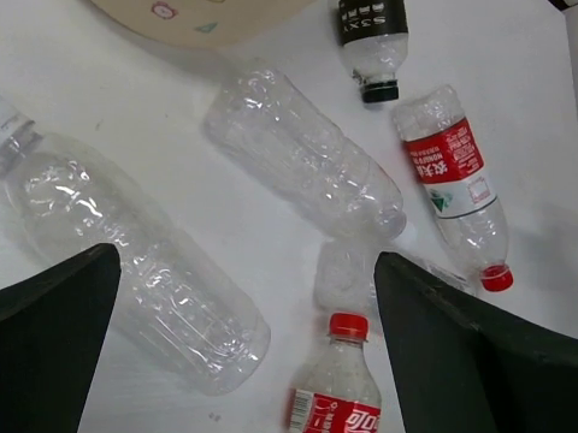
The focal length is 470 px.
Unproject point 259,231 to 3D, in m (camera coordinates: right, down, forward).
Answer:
(-0.023, 0.012, 0.366)

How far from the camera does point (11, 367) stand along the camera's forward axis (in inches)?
3.35

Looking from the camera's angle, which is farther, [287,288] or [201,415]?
[287,288]

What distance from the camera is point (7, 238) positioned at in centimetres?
25.5

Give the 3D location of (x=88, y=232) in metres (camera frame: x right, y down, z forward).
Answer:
(-0.123, 0.010, 0.283)

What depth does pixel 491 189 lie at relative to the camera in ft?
1.570

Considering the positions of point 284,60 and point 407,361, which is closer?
point 407,361

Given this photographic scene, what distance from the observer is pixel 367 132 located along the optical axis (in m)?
0.464

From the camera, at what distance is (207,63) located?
356mm

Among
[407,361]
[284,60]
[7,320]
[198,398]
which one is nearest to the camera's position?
[7,320]

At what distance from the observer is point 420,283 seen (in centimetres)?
11.2

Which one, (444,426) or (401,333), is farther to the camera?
(401,333)

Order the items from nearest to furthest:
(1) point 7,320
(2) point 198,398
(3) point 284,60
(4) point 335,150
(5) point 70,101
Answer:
(1) point 7,320 < (5) point 70,101 < (2) point 198,398 < (4) point 335,150 < (3) point 284,60

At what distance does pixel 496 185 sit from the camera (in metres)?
0.611

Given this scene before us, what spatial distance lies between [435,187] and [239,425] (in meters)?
0.295

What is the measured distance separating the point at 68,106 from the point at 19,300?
0.740 feet

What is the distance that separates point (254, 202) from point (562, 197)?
579 millimetres

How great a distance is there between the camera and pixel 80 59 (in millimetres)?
293

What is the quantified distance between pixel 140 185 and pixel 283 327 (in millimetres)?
155

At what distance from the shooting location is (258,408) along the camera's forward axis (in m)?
0.345

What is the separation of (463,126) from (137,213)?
320 millimetres

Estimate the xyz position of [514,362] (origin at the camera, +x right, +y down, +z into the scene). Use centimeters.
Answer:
(3.2, 2.1, 6.9)

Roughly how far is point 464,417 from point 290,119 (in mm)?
287
